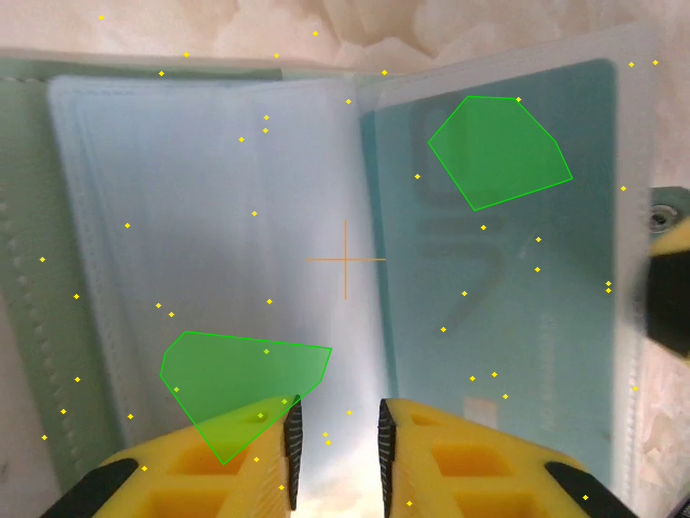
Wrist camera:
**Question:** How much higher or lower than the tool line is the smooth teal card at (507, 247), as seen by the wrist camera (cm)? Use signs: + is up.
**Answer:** 3.7

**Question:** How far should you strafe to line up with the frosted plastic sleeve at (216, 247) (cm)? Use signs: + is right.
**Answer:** -2.5

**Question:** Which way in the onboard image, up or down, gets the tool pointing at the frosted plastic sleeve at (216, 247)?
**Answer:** up

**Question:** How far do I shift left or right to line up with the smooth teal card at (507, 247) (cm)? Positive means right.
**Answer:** 3.3

